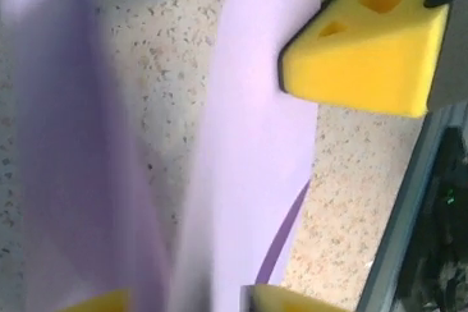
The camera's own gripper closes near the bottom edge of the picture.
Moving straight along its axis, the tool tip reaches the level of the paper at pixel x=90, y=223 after 63 mm.
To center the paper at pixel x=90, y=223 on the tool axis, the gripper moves 38 mm to the left and 30 mm down.
